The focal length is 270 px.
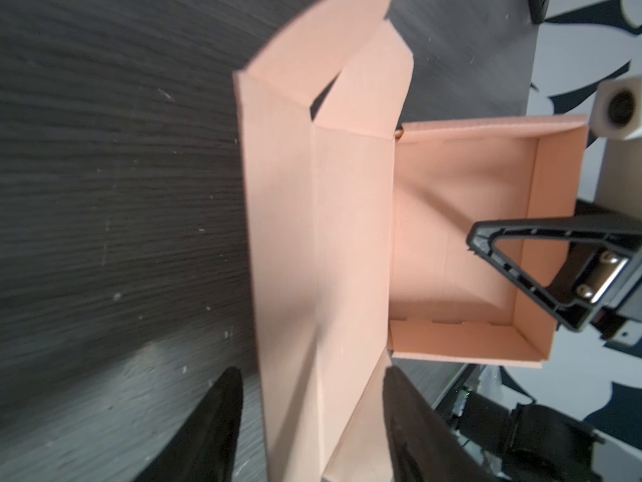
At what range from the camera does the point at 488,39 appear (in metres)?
0.321

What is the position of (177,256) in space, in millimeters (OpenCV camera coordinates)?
(-59, 6, 108)

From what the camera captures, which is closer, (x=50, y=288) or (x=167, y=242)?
(x=50, y=288)

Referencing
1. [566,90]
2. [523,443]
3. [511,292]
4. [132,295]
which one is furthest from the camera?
[566,90]

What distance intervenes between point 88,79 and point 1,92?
0.020m

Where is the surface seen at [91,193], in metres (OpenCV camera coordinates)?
(-0.075, -0.015, 0.085)

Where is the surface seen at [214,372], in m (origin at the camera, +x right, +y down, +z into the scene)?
(-0.051, 0.058, 0.129)

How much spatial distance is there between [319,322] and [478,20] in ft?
1.146

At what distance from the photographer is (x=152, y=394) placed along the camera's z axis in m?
0.110

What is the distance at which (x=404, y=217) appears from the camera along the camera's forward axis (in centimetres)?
22.0

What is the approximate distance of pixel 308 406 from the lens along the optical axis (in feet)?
0.370

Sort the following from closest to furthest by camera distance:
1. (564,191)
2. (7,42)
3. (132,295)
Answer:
(7,42), (132,295), (564,191)

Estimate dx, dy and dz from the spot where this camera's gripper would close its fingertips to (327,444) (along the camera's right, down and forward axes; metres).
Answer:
(0.008, 0.046, 0.041)

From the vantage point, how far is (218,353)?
0.129 metres

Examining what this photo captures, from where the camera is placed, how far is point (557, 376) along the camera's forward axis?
60.6cm

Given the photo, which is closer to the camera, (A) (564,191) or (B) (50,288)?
(B) (50,288)

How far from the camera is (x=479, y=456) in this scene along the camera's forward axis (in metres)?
0.482

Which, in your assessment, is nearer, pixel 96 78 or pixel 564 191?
pixel 96 78

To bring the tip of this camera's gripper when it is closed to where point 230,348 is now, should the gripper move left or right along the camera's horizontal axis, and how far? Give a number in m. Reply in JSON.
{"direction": "left", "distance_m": 0.040}

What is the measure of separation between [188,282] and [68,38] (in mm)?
84

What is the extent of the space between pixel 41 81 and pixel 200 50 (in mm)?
51

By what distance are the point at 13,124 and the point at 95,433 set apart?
10.0 centimetres

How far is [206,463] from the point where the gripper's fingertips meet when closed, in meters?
0.037

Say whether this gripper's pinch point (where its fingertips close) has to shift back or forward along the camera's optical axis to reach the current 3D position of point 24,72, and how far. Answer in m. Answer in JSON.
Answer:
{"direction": "back", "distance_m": 0.027}

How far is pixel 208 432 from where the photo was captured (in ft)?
0.223

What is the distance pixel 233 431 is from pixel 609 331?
21.6cm

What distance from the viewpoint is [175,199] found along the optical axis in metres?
0.103
